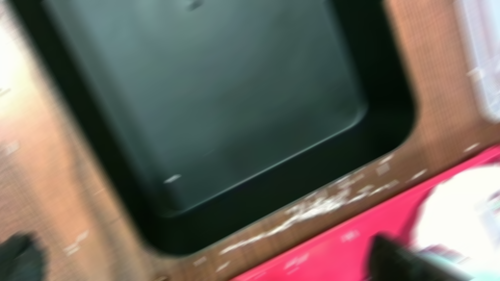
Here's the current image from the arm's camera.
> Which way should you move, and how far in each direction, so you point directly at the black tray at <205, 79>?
0.0 inches to the right and 0.2 inches up
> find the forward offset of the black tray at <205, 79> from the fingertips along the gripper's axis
~5.7 inches
